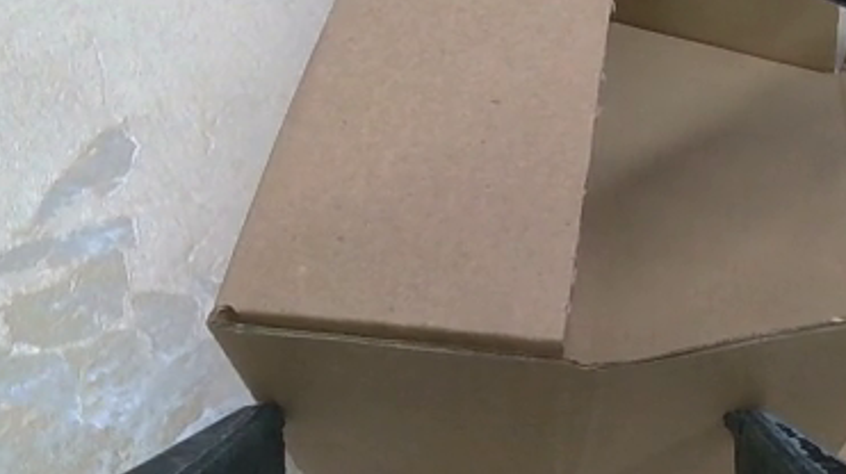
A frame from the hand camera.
On which side, left or right, of the fingers is the box at pixel <571, 219>?
A: right
B: left
Answer: A
What forward distance along the approach axis separates the fingertips from the box at pixel <571, 219>?
Answer: 1.1cm
